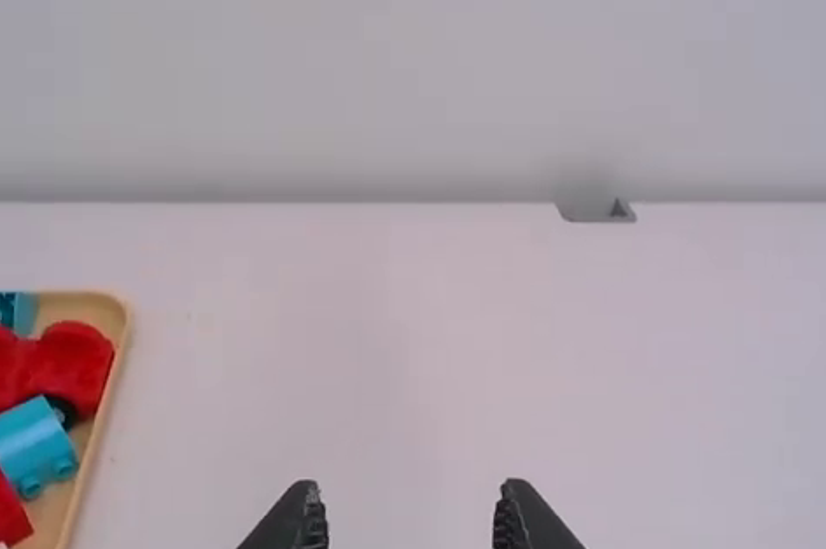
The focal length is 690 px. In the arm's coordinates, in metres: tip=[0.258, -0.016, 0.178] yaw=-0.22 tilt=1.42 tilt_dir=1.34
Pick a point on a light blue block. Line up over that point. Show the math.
Light blue block: at (30, 444)
Spot straight below the gripper: below the image
Error right in the image ≈ -0.173 m
Error up in the image ≈ 0.165 m
Image right, in the arm's axes = (cos(yaw), sin(yaw)) = (cos(-0.22), sin(-0.22)) = (0.976, -0.218)
Image up, in the arm's axes = (-sin(yaw), cos(yaw)) = (0.218, 0.976)
Move = error right × image right + error up × image up = -0.173 × (0.976, -0.218) + 0.165 × (0.218, 0.976) = (-0.133, 0.199) m
New position = tip + move = (0.258, -0.016) + (-0.133, 0.199) = (0.125, 0.183) m
Length of the move = √((-0.133)² + 0.199²) = 0.239 m
Lined up before the move (within 0.02 m)? 0.239 ≥ 0.02, so no
